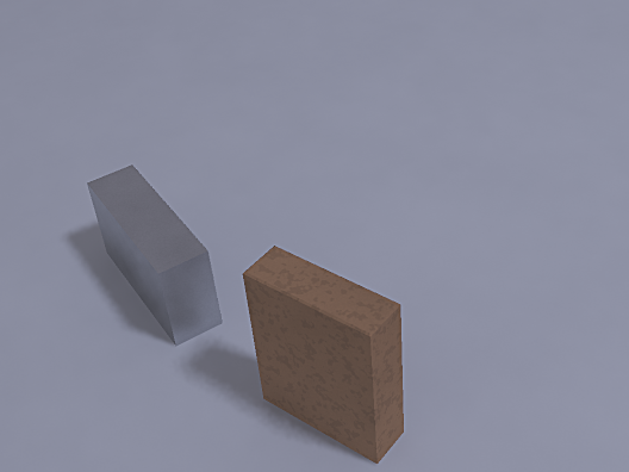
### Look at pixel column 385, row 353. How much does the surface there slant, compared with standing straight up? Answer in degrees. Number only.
0

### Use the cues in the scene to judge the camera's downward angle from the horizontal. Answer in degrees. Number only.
40

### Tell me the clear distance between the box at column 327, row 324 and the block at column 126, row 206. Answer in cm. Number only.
5

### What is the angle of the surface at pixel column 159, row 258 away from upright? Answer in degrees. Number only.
90

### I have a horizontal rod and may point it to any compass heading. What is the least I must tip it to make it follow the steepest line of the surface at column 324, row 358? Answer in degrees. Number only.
90

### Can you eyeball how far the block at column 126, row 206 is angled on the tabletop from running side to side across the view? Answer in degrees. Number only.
57

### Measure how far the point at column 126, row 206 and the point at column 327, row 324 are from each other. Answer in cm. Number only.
15

